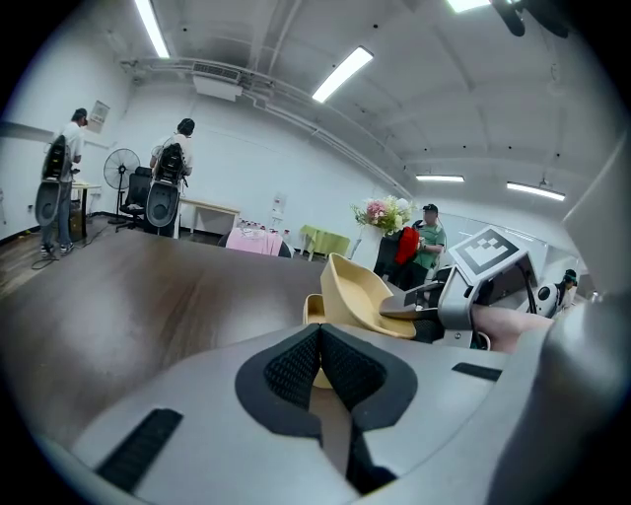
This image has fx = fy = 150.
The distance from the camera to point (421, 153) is 3.19 meters.
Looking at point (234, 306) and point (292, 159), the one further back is point (292, 159).
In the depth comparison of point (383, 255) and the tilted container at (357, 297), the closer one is the tilted container at (357, 297).
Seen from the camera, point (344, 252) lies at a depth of 3.43 meters.
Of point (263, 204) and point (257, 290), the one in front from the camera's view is point (257, 290).
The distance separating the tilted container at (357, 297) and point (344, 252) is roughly 3.23 meters.
